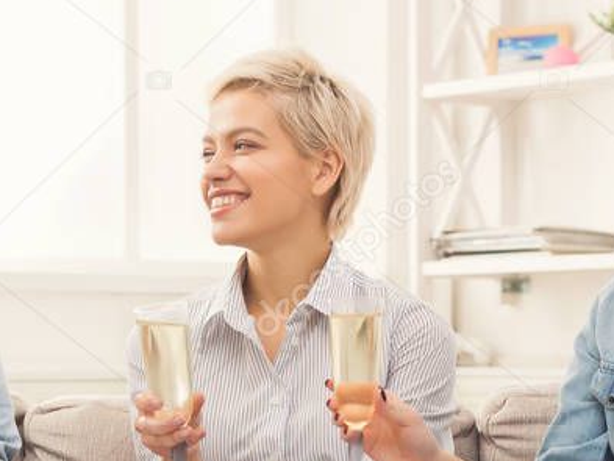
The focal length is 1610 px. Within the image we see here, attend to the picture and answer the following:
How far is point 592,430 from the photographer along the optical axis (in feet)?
6.77

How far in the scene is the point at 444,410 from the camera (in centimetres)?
212

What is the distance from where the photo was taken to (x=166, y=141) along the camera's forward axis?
4.35 meters

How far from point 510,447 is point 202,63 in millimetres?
2293

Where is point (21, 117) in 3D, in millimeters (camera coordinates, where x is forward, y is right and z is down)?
(4227, -750, -294)

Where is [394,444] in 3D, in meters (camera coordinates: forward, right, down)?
(1.90, 0.10, 0.25)

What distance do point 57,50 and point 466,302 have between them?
50.1 inches

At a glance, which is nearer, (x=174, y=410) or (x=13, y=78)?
(x=174, y=410)

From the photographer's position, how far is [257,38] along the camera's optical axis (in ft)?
14.8

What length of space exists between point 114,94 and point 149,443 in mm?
2540

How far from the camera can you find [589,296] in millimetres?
4002

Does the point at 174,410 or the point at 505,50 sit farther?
the point at 505,50

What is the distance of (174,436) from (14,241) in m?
2.44

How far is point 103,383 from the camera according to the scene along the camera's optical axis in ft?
13.1

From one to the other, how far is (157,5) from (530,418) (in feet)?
7.79

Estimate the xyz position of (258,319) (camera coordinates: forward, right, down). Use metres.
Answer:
(2.22, -0.07, 0.12)

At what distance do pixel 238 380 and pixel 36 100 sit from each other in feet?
7.36

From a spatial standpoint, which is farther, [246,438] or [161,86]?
[161,86]

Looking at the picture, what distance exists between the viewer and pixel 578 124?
4092 millimetres

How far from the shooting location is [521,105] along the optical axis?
423 centimetres

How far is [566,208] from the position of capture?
412cm
